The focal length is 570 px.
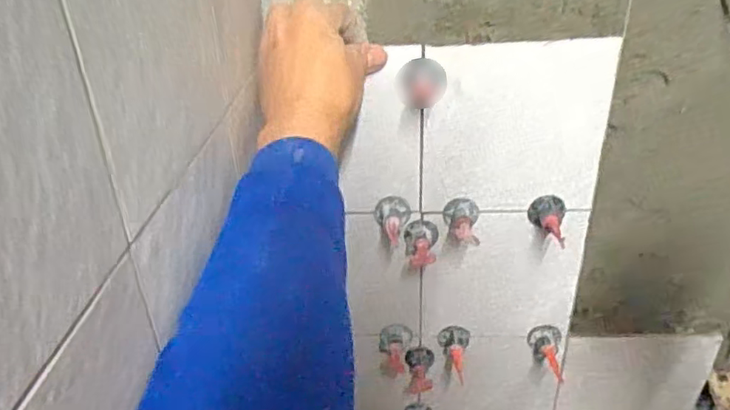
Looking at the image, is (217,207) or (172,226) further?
(217,207)

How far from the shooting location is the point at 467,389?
25.94 inches

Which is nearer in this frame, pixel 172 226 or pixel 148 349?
pixel 148 349

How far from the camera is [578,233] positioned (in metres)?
0.536

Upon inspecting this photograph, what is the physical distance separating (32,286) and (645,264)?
0.560 metres

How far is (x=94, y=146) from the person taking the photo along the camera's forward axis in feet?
0.614

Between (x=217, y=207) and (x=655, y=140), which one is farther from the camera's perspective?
(x=655, y=140)

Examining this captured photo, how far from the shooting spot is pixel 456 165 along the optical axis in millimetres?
509

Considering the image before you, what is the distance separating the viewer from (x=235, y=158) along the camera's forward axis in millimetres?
364

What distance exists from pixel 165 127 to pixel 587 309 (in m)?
0.489

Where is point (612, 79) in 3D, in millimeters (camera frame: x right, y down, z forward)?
(196, -99, 471)

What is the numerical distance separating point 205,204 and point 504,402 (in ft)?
1.630

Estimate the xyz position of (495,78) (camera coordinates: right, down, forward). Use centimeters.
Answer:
(10.5, -10.2, 47.4)

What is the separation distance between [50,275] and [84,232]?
0.023 metres

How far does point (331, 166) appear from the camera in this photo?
0.338 metres

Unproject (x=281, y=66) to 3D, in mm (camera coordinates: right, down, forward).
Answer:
(-58, -94, 387)

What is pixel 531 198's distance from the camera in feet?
1.712

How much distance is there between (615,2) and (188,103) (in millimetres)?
350

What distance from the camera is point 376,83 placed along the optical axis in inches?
18.61

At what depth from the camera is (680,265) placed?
1.890 ft

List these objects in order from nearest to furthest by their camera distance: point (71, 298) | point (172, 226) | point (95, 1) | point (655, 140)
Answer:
1. point (71, 298)
2. point (95, 1)
3. point (172, 226)
4. point (655, 140)

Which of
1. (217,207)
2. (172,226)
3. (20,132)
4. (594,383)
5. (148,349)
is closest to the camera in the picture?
(20,132)

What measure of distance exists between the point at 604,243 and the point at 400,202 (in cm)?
20.3
